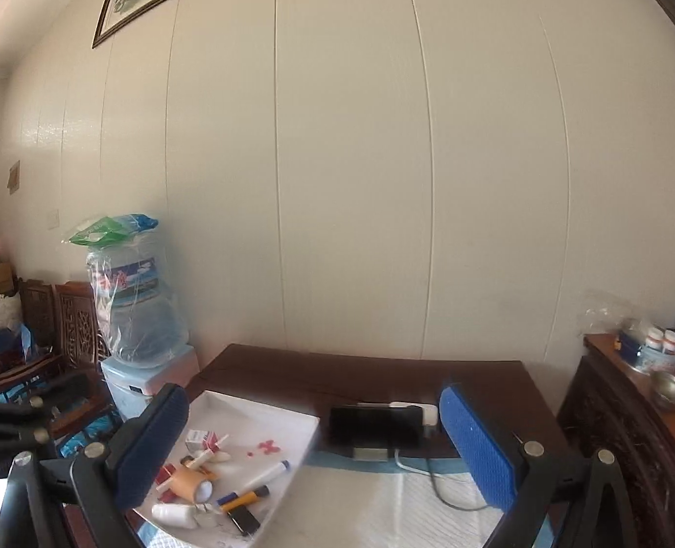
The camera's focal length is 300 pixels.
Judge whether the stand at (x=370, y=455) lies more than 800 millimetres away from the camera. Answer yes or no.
no

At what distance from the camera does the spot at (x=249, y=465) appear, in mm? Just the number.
402

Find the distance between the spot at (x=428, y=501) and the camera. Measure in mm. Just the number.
332

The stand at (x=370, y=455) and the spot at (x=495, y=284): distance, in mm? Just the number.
519

